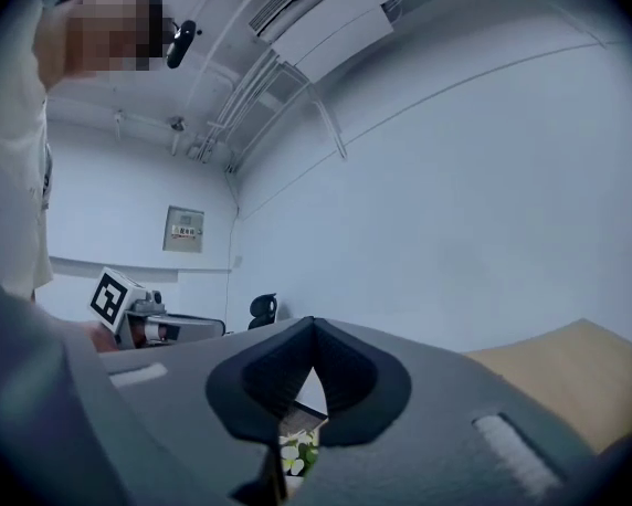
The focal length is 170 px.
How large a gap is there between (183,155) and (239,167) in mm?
801

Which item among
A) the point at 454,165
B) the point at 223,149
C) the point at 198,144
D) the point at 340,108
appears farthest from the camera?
the point at 223,149

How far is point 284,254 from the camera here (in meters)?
1.410

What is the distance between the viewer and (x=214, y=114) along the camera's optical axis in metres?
1.374

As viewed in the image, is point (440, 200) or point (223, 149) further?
point (223, 149)

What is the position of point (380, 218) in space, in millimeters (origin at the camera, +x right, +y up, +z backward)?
(362, 192, -890)

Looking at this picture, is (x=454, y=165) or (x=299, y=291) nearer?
(x=454, y=165)

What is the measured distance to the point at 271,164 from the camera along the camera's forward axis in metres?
1.655

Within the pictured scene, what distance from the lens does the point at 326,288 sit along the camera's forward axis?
110.8 centimetres

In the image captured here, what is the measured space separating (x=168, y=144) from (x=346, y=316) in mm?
2780

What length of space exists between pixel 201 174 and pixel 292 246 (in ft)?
5.747

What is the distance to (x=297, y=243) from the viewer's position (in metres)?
1.312

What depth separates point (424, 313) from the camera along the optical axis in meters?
0.709

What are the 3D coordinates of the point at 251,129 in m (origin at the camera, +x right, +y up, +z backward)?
(-0.824, 1.557, -1.735)

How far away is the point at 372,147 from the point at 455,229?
690 millimetres

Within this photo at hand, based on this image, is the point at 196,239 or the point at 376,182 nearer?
the point at 376,182

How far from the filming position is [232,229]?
208.5 cm

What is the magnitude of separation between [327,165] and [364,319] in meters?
1.084

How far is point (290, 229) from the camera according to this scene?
1384 millimetres

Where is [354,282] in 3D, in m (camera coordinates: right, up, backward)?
(0.225, -0.175, -0.980)

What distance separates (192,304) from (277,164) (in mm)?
1815

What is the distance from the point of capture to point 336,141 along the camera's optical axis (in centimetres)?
107.5

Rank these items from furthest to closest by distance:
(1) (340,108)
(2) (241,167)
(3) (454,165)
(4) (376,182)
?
(2) (241,167) → (1) (340,108) → (4) (376,182) → (3) (454,165)
